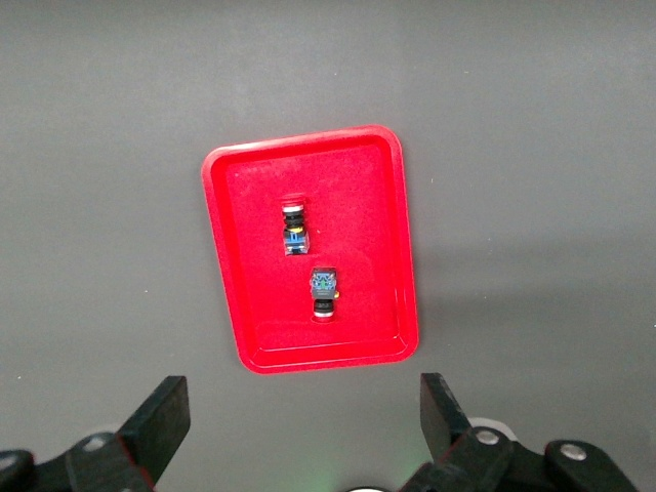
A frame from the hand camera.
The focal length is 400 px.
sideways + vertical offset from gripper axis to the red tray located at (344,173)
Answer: Right by 2.8 centimetres / up by 13.3 centimetres
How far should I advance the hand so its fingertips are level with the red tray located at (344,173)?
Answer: ~39.2 centimetres
